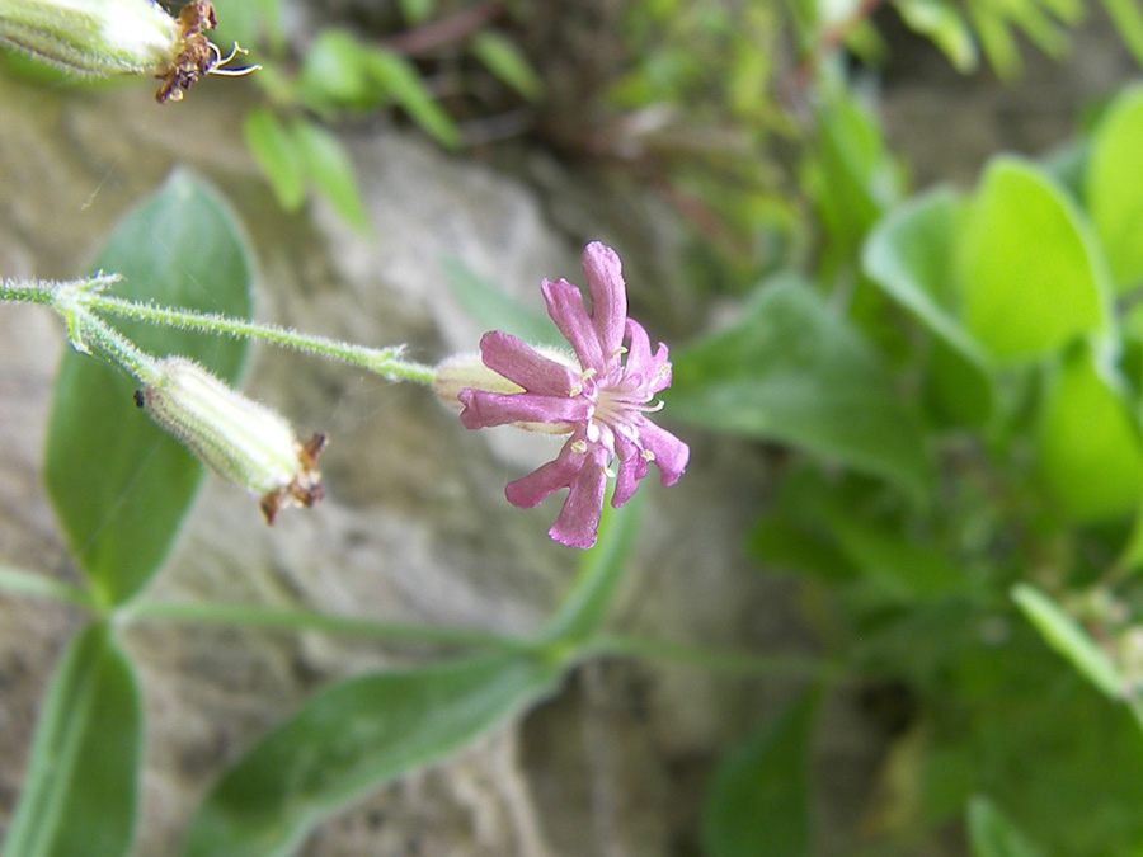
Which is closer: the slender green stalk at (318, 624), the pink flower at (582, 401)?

pink flower

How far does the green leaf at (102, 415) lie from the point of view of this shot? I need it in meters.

0.106

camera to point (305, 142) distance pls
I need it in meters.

0.134

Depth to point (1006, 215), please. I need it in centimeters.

13.1

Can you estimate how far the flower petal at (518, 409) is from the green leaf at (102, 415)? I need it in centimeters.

4.1

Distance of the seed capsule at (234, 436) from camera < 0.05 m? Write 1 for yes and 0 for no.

0

